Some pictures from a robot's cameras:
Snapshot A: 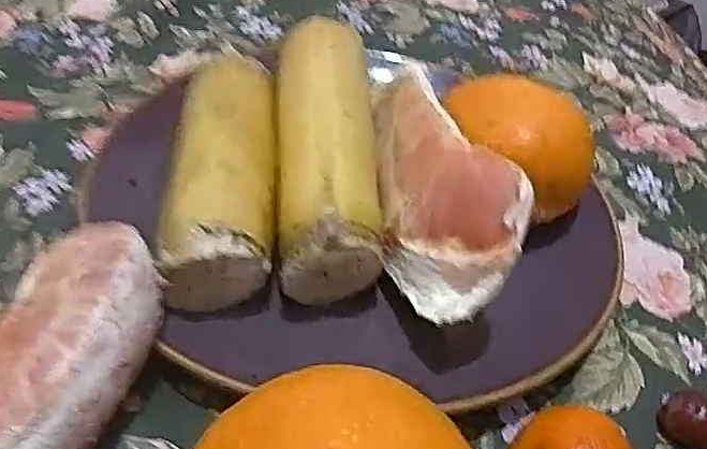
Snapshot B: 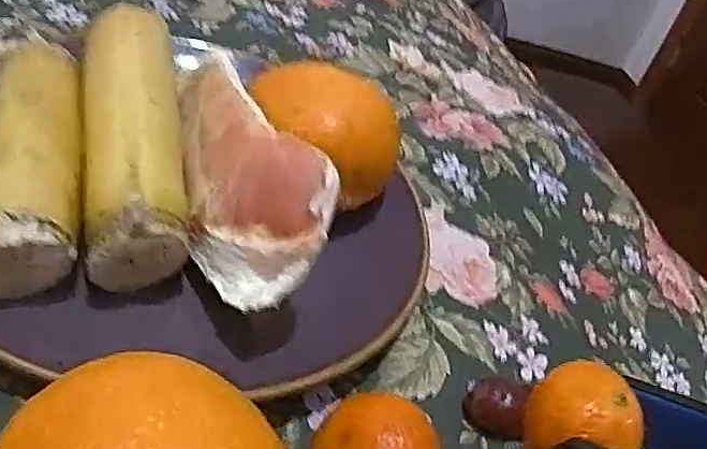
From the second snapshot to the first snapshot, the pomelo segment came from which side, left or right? Left
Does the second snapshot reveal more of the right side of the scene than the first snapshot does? Yes
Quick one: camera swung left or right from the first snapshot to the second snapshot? Right
